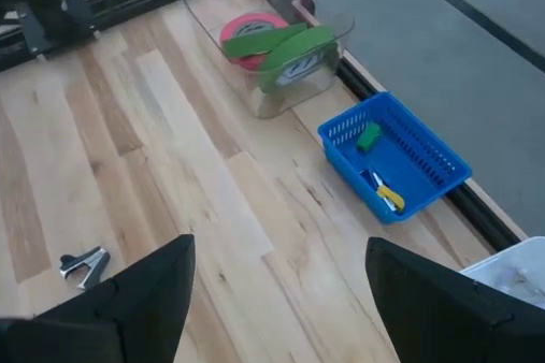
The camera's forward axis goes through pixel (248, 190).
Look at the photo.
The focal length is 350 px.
With x right, y down, z forward as the camera axes, give the position of the tape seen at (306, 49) relative to the gripper's fingertips in inches.
2.4, -7.6, 12.7
